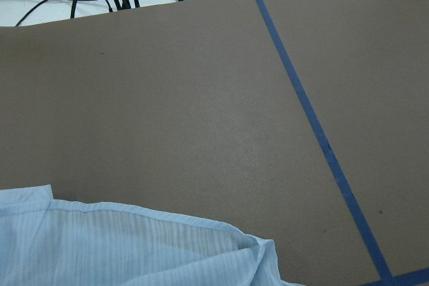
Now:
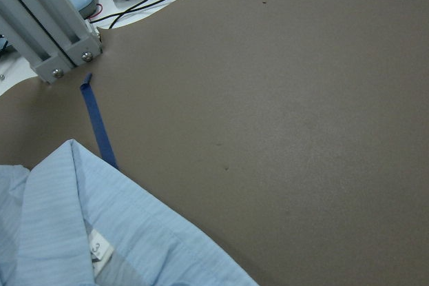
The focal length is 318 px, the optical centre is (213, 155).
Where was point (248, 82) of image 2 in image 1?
[50, 110]
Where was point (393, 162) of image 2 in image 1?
[83, 197]
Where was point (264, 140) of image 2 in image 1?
[30, 154]
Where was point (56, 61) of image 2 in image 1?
out of view
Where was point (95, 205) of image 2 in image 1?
out of view
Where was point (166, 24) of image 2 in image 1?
[34, 39]
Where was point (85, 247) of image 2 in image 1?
out of view
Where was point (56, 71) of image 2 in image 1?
out of view
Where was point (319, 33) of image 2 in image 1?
[115, 93]
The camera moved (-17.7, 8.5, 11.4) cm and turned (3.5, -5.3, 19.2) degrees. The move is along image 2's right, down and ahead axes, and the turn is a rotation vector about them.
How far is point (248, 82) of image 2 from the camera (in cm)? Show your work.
Match in image 1: (50, 110)
Lens distortion: small
Corrected for the turn = (50, 110) rotated by (-3.5, 5.3, -19.2) degrees = (83, 180)
Shift in x = 83 - 248 = -165 px
Pixels from centre = 83 - 213 = -130 px
Depth = (focal length × move right - pixels from centre × move ahead) / shift = (318 × (-17.7) - (-130) × 11.4) / (-165) = (-5628.6 - (-1482)) / (-165) = -4146.6 / (-165) = 25.1 cm
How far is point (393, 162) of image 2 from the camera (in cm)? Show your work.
Match in image 1: (83, 197)
Lens distortion: small
Corrected for the turn = (83, 197) rotated by (-3.5, 5.3, -19.2) degrees = (138, 250)
Shift in x = 138 - 393 = -255 px
Pixels from centre = 138 - 213 = -75 px
Depth = (focal length × move right - pixels from centre × move ahead) / shift = (318 × (-17.7) - (-75) × 11.4) / (-255) = (-5628.6 - (-855)) / (-255) = -4773.6 / (-255) = 18.7 cm
